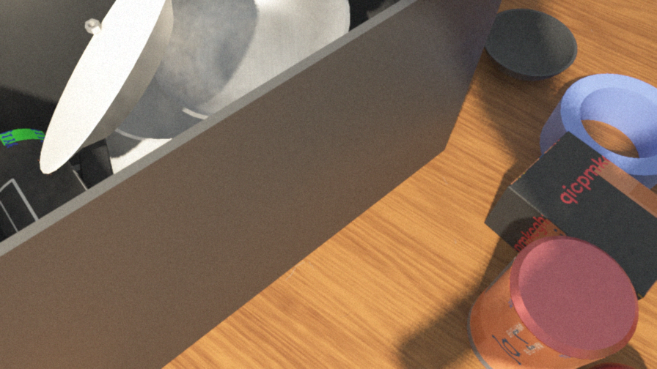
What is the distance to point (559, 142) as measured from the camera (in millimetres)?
391

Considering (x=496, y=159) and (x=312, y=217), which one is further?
(x=496, y=159)

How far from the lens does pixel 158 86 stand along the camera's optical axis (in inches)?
13.95

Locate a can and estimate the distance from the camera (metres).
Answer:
(553,308), 0.281 metres

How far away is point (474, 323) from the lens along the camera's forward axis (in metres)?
0.360

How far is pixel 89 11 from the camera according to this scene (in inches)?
16.24

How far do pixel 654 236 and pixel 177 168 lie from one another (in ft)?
1.089

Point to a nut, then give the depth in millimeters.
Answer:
(92, 23), 372 millimeters

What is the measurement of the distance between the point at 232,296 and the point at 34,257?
7.26 inches

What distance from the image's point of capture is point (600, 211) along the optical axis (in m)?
0.361

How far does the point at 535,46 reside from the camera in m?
0.527

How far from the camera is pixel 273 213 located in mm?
309

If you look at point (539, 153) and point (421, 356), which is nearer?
point (421, 356)

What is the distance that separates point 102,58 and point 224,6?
0.346 feet

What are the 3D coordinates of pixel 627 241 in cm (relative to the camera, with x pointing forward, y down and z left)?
(34.9, 4.1, -21.2)

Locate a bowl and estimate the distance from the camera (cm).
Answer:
[530, 45], 52.9 cm

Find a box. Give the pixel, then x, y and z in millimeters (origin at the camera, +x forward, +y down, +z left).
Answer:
[582, 209], at (362, 18, -187)

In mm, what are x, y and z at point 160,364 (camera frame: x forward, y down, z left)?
(360, 132, 123)

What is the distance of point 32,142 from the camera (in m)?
0.380

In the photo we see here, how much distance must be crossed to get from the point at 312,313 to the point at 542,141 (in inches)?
10.55

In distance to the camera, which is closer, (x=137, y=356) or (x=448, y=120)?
(x=137, y=356)
